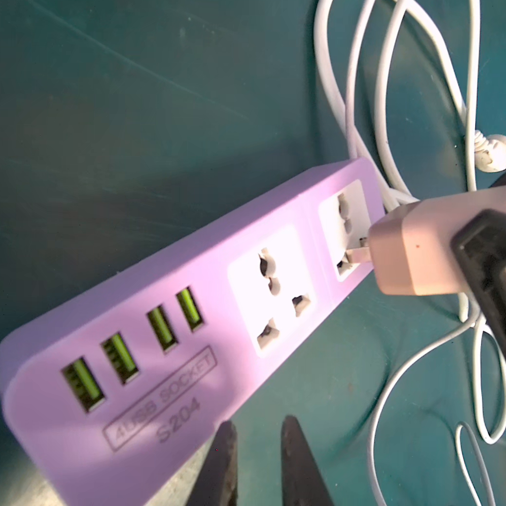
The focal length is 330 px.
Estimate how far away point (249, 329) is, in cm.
10.6
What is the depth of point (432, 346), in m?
0.267
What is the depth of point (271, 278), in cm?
11.6
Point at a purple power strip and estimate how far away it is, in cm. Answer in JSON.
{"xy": [107, 436], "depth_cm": 7.9}
